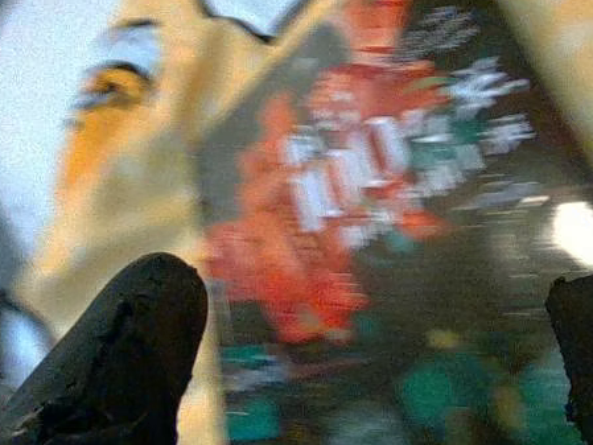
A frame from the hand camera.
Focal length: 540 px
what depth is the surface at (377, 246) at
Answer in centimetres.
15.8
Estimate how far from the lens the surface at (229, 120) is. Answer in centimetres.
23.2
What is the distance between the camera and the surface at (239, 252) in centimetres?
19.8
If I drew a straight line from the surface at (568, 98) to the surface at (239, 252), how long would it be in centimetres?
11.9
For this image, is the camera closer to the surface at (527, 90) or not, when compared with the surface at (68, 281)? Return a boolean.
True
The surface at (568, 98) or the surface at (81, 425), which one's closer?
surface at (81, 425)
